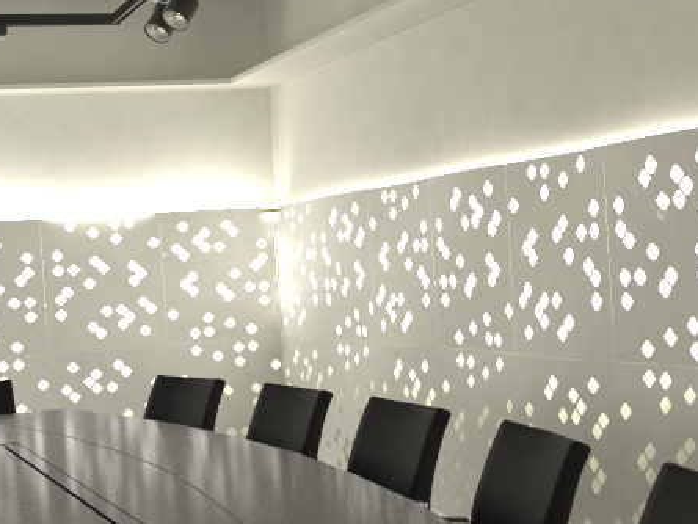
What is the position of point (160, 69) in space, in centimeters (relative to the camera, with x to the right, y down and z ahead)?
(-95, -97, 698)

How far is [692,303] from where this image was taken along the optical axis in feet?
12.9

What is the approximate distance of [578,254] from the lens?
14.6 ft

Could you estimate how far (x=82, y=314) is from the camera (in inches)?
262

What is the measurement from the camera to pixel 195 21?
7.06 m

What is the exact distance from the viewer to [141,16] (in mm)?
6949

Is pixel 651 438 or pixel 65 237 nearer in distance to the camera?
pixel 651 438

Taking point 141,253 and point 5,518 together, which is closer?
point 5,518

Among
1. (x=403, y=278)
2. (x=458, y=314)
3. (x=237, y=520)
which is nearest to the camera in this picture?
(x=237, y=520)

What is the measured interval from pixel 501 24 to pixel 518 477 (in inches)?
96.6

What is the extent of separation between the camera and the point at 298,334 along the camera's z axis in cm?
674

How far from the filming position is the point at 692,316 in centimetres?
395

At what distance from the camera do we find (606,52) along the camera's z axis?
437 cm

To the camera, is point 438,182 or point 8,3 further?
point 8,3

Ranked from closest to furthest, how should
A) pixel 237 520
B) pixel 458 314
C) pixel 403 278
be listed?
pixel 237 520, pixel 458 314, pixel 403 278

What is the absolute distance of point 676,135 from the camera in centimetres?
392

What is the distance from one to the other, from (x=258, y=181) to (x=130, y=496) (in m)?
4.40

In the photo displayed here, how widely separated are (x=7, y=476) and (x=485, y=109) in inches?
98.2

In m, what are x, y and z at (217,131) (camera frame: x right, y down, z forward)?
(-0.67, -0.67, 7.08)

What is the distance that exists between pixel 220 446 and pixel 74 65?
368 cm

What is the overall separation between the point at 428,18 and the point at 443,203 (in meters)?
0.74

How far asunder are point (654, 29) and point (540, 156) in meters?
0.73

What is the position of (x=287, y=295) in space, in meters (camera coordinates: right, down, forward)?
(-0.30, 0.17, 6.90)
